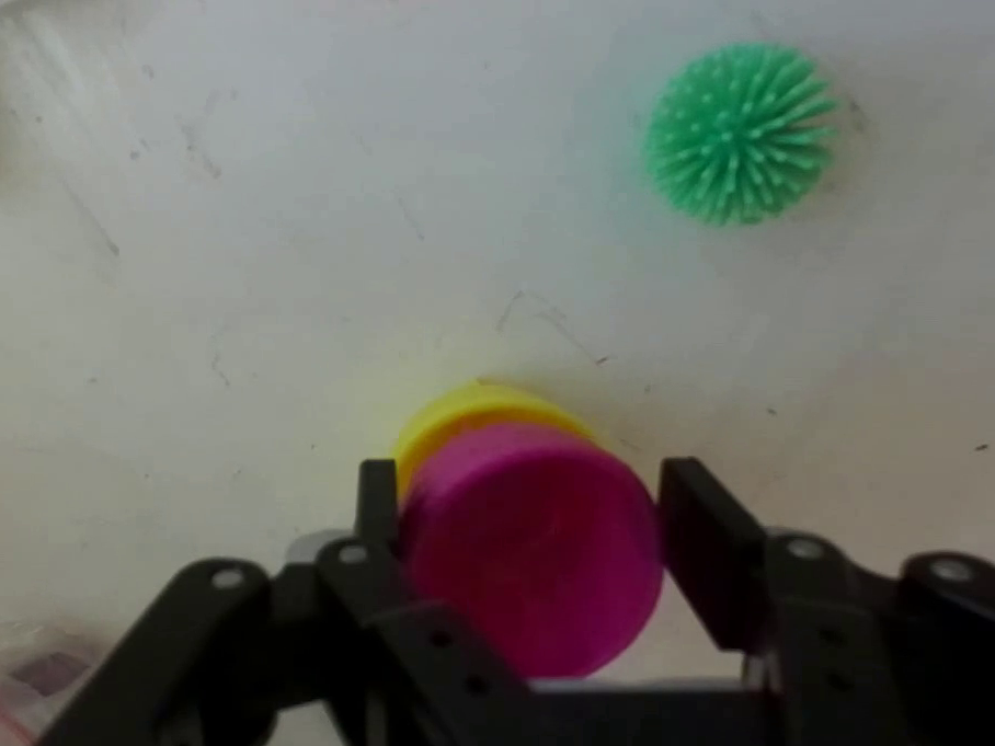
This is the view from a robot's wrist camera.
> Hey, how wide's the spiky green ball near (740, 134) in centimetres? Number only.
4.0
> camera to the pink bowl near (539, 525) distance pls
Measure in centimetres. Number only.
18.1
